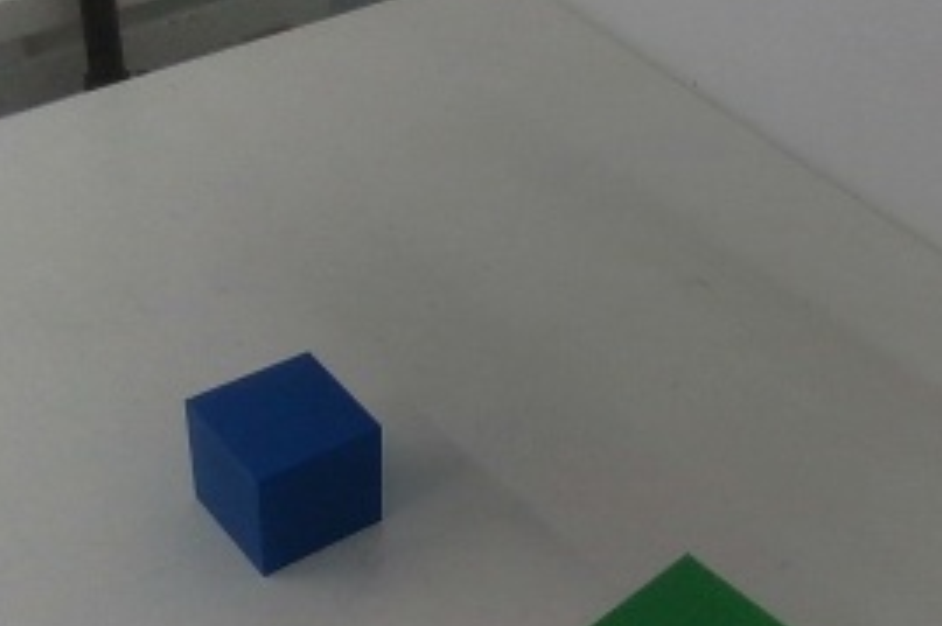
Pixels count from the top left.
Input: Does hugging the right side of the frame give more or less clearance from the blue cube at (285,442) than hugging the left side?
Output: more
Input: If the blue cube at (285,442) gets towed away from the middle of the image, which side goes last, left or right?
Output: right
